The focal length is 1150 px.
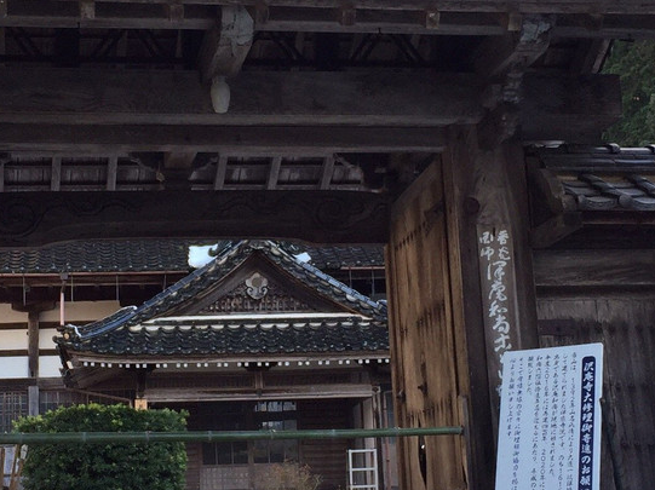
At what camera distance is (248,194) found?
9972 mm

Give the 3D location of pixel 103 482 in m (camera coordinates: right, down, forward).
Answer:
(-3.34, 3.55, 17.01)

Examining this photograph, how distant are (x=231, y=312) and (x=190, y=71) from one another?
1337cm

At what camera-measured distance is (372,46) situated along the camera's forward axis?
828 cm

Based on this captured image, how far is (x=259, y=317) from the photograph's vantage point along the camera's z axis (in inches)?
812

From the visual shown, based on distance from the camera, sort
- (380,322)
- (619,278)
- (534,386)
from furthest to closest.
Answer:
(380,322)
(619,278)
(534,386)

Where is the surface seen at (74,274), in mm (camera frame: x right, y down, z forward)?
(-5053, 583, 22653)

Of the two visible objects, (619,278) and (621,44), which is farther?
(621,44)

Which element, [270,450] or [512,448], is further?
[270,450]

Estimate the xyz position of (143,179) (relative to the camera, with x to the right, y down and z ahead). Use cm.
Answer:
(-159, -56, 981)

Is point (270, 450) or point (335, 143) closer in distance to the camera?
point (335, 143)

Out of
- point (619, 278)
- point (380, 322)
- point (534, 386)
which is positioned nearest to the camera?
point (534, 386)

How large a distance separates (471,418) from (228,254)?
43.6 ft

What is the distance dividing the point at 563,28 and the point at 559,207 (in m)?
1.15

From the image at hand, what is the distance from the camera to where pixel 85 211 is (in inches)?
378

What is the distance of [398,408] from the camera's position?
984 cm

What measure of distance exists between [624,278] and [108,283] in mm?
16521

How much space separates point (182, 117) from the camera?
756cm

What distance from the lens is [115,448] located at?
17.2 metres

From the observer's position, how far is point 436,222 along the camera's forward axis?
28.1 feet

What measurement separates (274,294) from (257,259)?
0.74 m

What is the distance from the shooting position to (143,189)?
9.65 metres

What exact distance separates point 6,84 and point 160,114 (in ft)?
3.32
